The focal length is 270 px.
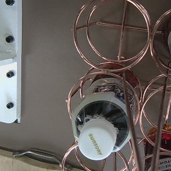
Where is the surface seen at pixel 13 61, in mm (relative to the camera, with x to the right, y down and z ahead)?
(-112, -38, 448)

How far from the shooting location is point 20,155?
535 millimetres

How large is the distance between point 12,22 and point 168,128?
0.942 ft

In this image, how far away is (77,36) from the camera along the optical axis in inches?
16.73

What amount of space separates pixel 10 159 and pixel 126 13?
1.125 ft

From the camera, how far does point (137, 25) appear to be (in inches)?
15.41

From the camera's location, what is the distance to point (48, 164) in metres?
0.526

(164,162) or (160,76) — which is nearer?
(164,162)

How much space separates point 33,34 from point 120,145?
0.256 metres

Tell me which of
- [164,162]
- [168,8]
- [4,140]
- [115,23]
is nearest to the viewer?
[164,162]

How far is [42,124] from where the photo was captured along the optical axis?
507mm

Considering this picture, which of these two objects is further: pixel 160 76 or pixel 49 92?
pixel 49 92

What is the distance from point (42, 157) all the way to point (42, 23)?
0.245m

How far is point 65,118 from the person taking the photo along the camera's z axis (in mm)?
488

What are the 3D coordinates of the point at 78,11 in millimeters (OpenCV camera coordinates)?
(-10, -111, 412)

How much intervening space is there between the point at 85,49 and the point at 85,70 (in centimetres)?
3.5

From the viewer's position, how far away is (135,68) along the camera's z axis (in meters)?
0.417

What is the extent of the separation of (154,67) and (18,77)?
0.224 m

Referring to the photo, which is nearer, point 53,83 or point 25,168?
point 53,83

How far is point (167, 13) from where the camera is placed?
14.67 inches

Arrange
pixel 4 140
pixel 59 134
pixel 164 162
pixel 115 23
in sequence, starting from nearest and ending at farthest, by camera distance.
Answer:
pixel 164 162, pixel 115 23, pixel 59 134, pixel 4 140

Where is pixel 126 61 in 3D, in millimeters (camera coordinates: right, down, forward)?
(62, -36, 410)

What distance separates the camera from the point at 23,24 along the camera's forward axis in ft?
1.467
